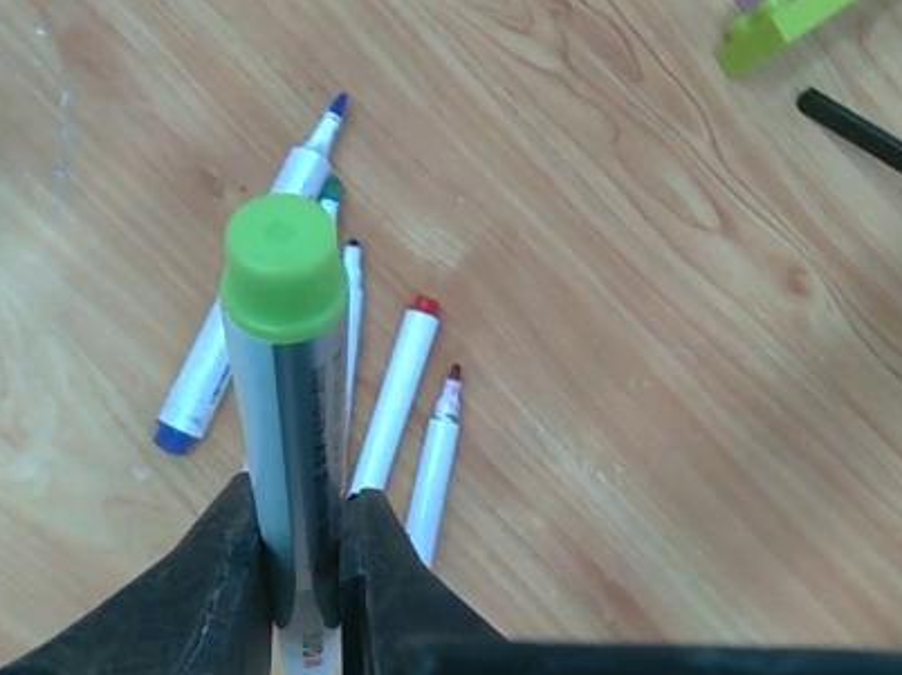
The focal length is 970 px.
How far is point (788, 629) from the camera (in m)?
0.299
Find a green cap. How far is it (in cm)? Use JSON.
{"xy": [281, 292], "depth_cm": 8.6}
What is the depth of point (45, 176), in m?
0.269
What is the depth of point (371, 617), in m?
0.090
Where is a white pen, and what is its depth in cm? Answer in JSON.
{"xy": [445, 424], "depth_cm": 27.7}
